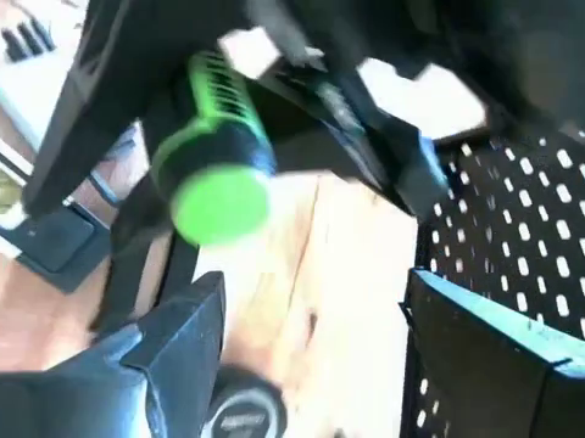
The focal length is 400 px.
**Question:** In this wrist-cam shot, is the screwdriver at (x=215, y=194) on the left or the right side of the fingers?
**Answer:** Left.

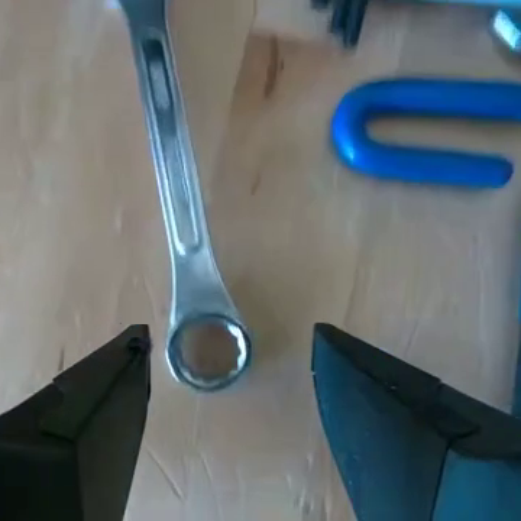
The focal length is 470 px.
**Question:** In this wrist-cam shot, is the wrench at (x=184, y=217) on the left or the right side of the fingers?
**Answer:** Left.

